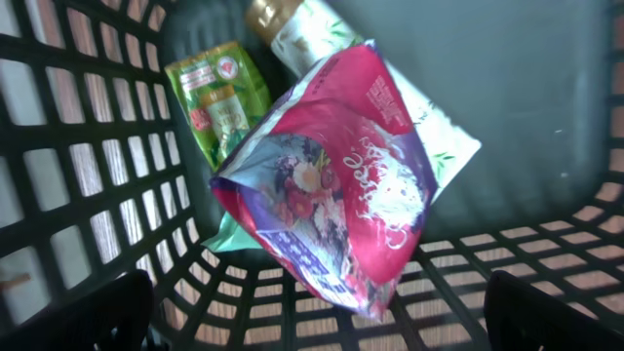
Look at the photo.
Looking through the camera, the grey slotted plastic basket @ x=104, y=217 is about 6.4 in away.
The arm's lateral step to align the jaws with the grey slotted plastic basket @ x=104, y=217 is 4.2 in to the left.
